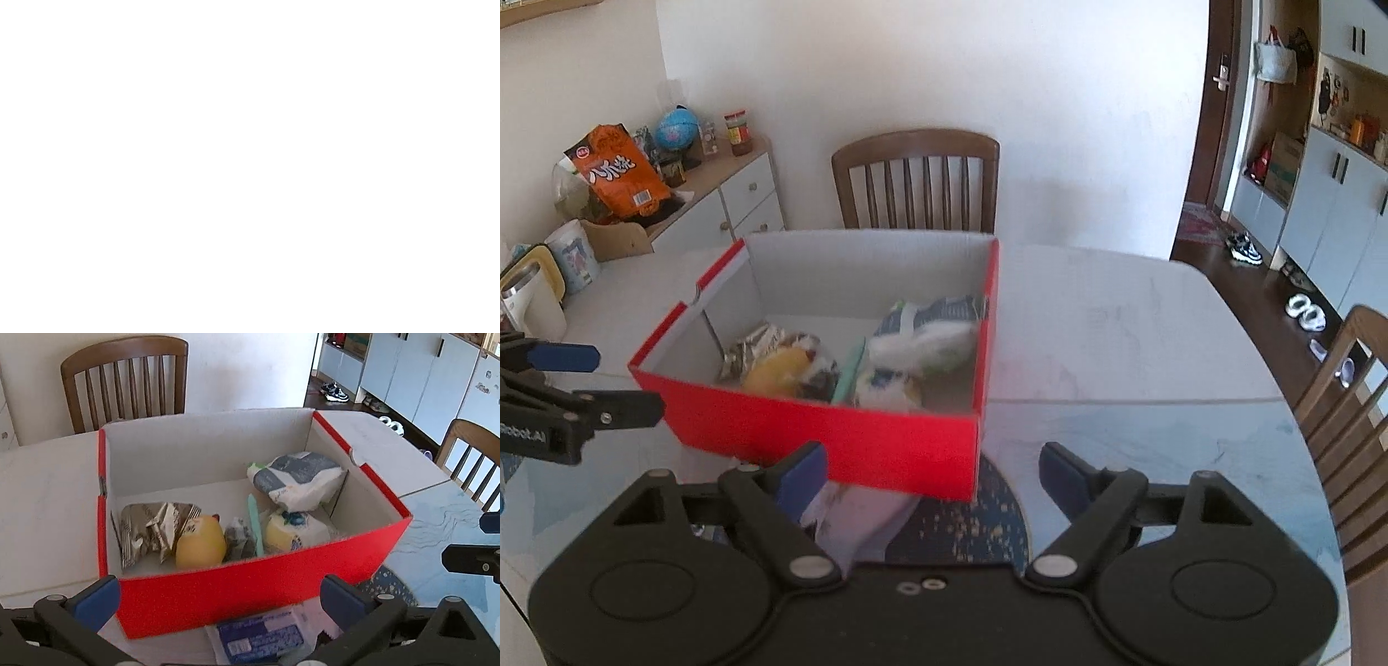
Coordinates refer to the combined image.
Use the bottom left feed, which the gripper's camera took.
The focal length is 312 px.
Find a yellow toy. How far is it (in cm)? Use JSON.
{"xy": [201, 544], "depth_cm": 29.4}
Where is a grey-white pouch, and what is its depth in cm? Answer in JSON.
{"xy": [297, 479], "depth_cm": 35.5}
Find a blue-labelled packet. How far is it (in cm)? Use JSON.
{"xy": [260, 637], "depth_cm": 26.1}
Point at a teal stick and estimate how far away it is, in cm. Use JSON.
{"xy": [255, 524], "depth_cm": 34.4}
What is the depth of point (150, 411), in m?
1.121
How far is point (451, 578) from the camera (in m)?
0.331
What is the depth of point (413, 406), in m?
1.972
